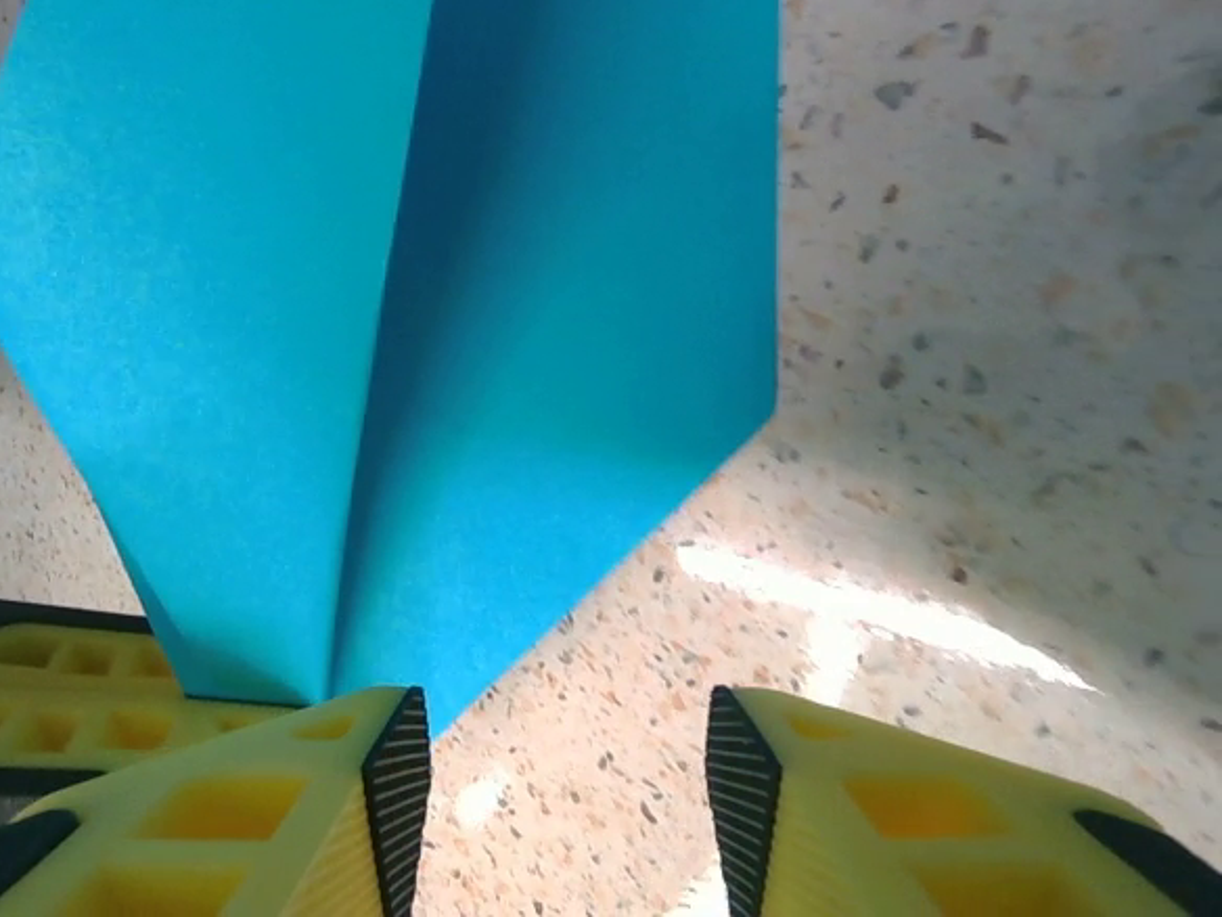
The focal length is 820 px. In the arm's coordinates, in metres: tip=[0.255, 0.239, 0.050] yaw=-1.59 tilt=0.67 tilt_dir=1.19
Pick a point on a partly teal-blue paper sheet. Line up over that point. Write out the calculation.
Partly teal-blue paper sheet: at (365, 225)
Where the gripper would land: (738, 588)
Offset right in the image ≈ -0.036 m
Offset up in the image ≈ 0.055 m
Image right, in the arm's axes = (cos(yaw), sin(yaw)) = (cos(-1.59), sin(-1.59)) = (-0.019, -1.000)
Image up, in the arm's axes = (-sin(yaw), cos(yaw)) = (1.000, -0.019)
Move = offset right · image right + offset up · image up = -0.036 · (-0.019, -1.000) + 0.055 · (1.000, -0.019) = (0.056, 0.035) m
Goal = tip + move = (0.255, 0.239) + (0.056, 0.035) = (0.311, 0.274) m
Distance to move = √(0.056² + 0.035²) = 0.066 m
Lined up before moving (within 0.02 m)? 0.066 ≥ 0.02, so no
